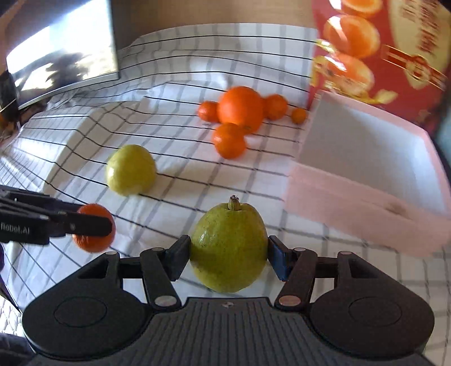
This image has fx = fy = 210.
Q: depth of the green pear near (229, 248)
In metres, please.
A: roughly 0.108 m
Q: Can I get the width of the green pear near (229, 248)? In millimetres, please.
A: roughly 49 mm
